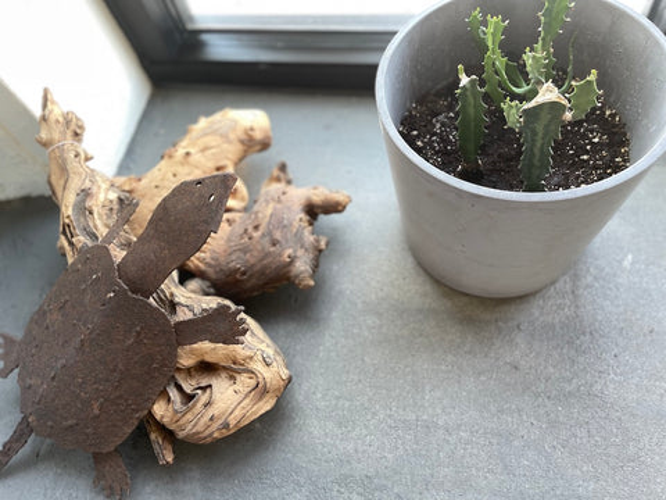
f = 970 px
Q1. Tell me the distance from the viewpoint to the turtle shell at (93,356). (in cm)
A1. 60.7

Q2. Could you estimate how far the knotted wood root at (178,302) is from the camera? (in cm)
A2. 62.8

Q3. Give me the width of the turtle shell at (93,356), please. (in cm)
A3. 9.6

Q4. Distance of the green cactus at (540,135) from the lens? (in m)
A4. 0.564

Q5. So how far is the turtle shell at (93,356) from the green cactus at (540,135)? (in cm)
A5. 30.3

